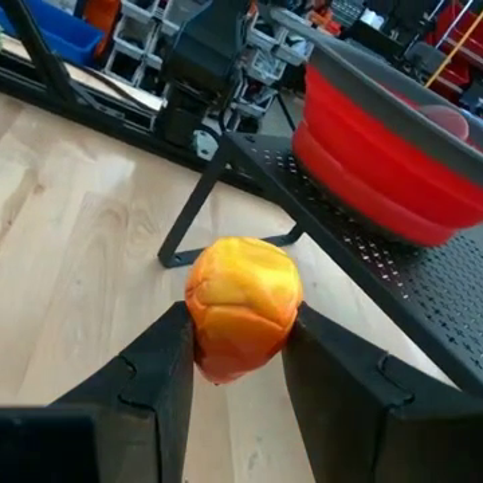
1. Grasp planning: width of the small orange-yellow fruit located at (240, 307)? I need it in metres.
0.024 m
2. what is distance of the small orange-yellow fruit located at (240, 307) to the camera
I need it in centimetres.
8.8 cm
